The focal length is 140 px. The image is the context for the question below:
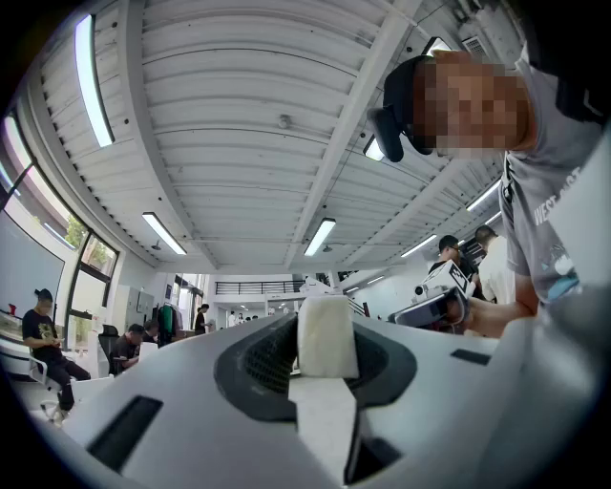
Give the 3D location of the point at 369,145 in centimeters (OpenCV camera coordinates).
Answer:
(54.6, -86.6, 107.5)

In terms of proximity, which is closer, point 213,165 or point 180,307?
point 213,165

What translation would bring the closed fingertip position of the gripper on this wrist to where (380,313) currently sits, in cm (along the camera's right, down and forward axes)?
(268.5, 259.0, 462.0)

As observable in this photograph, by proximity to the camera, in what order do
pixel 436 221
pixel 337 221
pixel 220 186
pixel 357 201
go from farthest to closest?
1. pixel 436 221
2. pixel 337 221
3. pixel 357 201
4. pixel 220 186

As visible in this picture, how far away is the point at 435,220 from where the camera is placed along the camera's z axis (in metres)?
3.11

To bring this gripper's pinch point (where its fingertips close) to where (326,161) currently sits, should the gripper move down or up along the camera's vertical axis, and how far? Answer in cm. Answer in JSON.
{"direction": "up", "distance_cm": 95.4}

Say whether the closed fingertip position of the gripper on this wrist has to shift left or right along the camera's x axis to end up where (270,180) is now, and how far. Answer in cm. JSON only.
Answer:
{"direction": "left", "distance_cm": 48.0}

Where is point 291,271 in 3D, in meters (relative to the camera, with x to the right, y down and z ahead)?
(-0.484, 0.835, 4.123)

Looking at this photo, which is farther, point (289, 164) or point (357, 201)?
point (357, 201)

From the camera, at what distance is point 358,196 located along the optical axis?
2.14 m

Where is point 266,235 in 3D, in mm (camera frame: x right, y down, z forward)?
(-819, -153, 2776)

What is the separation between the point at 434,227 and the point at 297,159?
14.446 feet

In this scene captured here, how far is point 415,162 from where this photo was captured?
1.61 metres

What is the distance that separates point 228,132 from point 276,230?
1.81 metres

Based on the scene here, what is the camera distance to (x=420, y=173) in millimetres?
1779

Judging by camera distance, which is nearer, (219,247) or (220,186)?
(220,186)

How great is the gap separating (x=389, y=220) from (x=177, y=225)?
420.7 centimetres

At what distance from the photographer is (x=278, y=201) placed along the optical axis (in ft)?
6.64

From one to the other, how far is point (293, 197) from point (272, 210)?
0.42 meters

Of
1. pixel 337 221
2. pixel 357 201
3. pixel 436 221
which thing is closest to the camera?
pixel 357 201

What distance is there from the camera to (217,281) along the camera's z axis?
14.904 feet

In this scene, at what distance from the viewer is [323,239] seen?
2.44 m

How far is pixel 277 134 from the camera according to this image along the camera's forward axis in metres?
1.21

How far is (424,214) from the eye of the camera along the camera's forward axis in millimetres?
2797

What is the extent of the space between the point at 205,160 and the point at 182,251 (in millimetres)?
1771

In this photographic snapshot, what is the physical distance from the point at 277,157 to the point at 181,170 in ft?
3.85

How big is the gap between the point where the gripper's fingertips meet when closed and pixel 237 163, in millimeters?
1803
